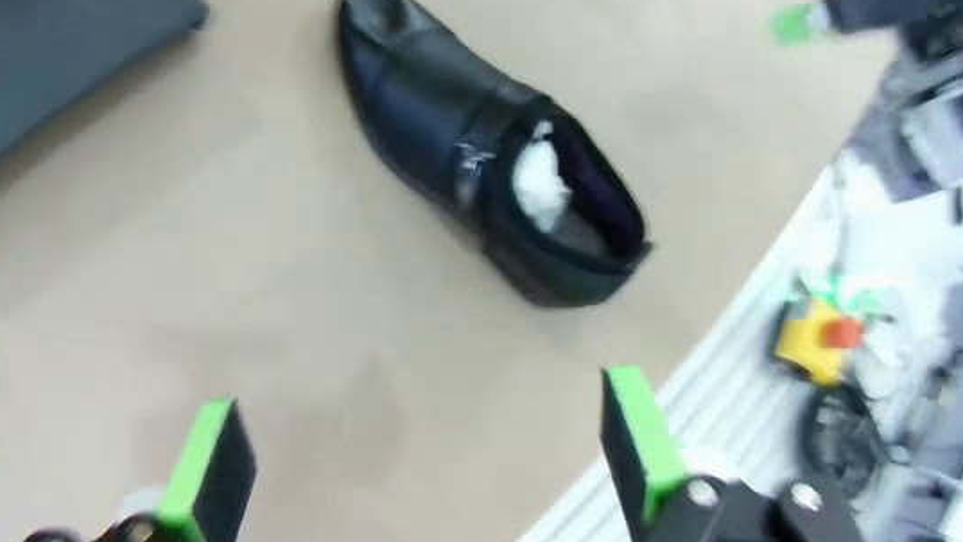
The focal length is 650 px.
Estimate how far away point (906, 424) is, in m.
0.692
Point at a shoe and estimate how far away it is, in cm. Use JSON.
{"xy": [483, 171], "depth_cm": 37.6}
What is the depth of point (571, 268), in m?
0.373
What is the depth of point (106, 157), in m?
0.391
